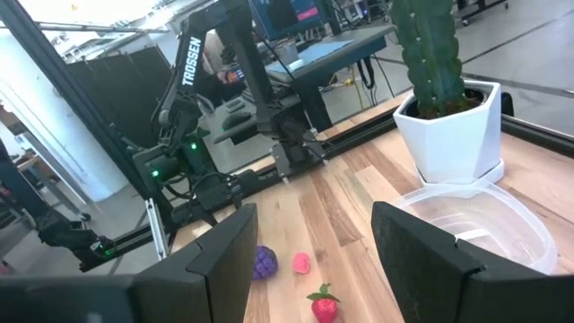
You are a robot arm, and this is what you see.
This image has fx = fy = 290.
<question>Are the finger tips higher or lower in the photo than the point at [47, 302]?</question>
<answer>Higher.</answer>
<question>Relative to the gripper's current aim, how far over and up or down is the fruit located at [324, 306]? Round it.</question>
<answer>Right 3 cm / down 23 cm.</answer>
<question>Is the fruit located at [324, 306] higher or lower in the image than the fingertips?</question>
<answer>Lower.</answer>
